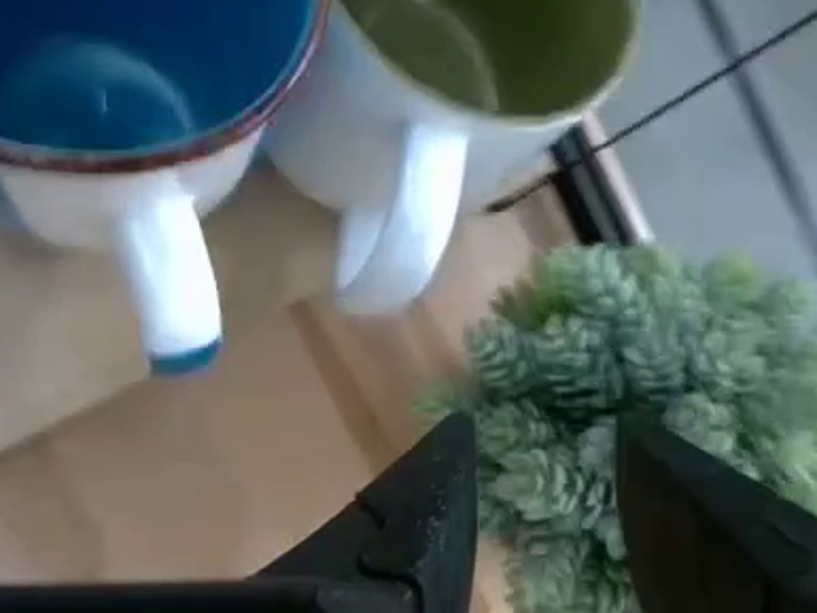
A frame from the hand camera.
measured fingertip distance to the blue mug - 181 millimetres
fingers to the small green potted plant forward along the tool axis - 88 millimetres
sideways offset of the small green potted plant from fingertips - Right: 28 millimetres
